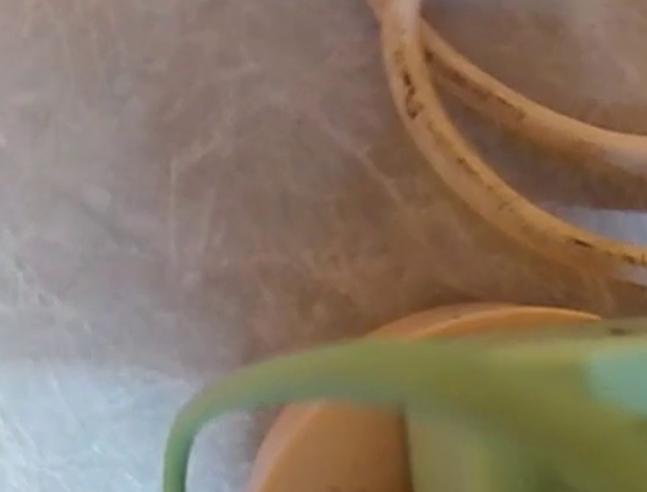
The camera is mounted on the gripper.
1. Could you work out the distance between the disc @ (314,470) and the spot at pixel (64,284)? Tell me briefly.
Close to 80 millimetres.
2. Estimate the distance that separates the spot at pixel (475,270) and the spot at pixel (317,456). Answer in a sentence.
I'd say 60 millimetres.
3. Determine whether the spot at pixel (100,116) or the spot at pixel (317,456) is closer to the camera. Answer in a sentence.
The spot at pixel (317,456) is in front.
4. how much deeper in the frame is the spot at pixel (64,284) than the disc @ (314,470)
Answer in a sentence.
The gap is 52 millimetres.
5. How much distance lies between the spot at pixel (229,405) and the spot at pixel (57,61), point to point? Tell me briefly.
Straight line: 86 millimetres.
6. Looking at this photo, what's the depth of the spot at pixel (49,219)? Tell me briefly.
Roughly 151 millimetres from the viewpoint.
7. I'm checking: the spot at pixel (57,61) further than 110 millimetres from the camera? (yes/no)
yes
